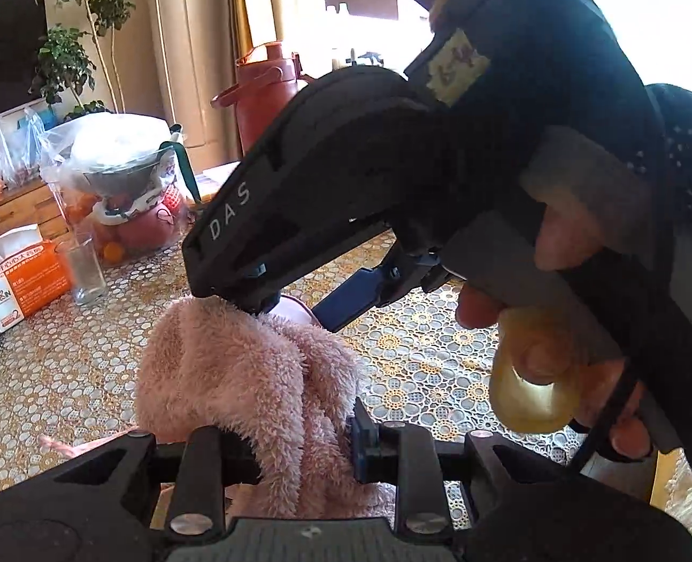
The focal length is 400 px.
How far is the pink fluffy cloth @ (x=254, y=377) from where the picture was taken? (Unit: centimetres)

I'd estimate 10.7 centimetres.

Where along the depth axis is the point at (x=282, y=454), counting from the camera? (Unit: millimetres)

It's 95 millimetres away.

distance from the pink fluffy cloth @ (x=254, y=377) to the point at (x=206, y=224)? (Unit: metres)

Roughly 0.047 metres.

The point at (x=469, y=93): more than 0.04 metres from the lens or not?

Yes

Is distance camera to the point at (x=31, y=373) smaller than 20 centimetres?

No

